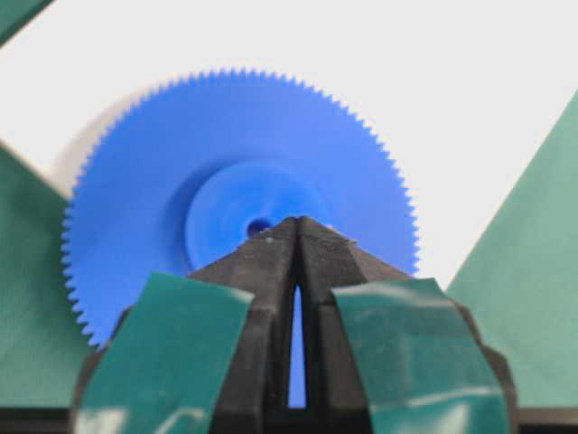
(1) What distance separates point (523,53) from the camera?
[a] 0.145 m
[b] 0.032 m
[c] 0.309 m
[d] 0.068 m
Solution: c
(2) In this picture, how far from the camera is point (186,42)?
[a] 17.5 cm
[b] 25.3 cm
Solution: b
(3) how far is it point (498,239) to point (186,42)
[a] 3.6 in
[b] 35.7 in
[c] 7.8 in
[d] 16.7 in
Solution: c
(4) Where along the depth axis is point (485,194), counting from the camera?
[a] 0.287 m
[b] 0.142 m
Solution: a
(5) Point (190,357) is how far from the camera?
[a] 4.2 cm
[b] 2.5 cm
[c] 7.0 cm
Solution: c
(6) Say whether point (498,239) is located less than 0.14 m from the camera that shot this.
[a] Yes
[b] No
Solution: b
